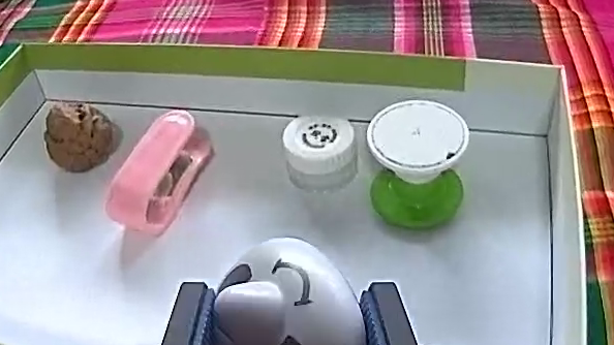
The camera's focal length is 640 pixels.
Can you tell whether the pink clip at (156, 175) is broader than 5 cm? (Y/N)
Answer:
N
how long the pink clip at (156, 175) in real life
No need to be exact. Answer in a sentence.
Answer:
The longest side of the pink clip at (156, 175) is approximately 5 cm.
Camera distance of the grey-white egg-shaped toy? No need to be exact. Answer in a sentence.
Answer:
The grey-white egg-shaped toy is at a depth of 11 cm.
